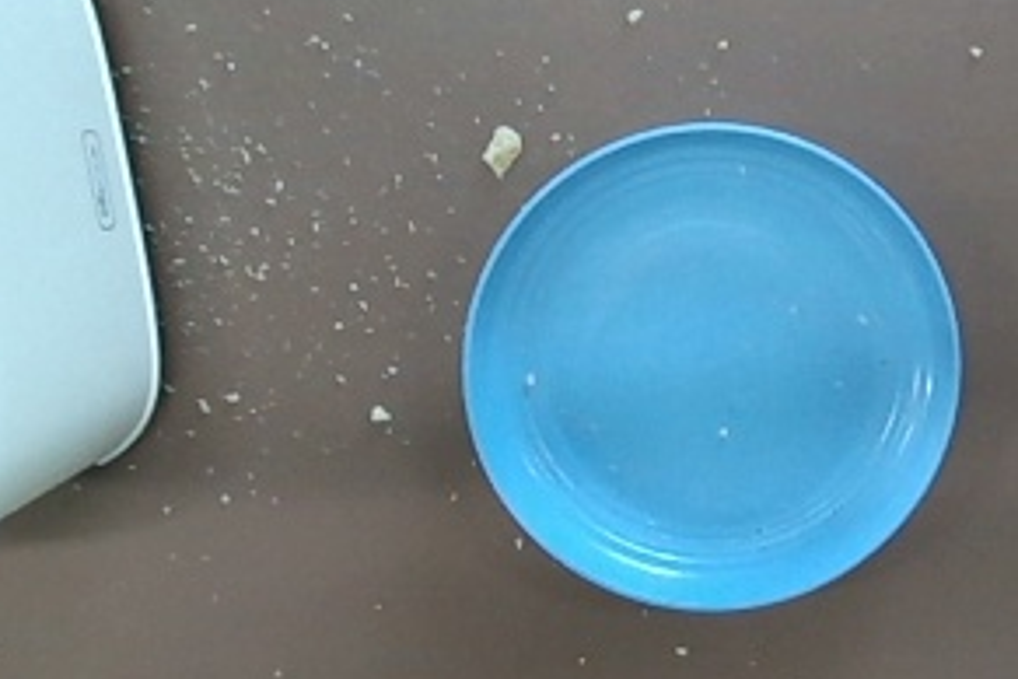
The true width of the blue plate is 20cm.
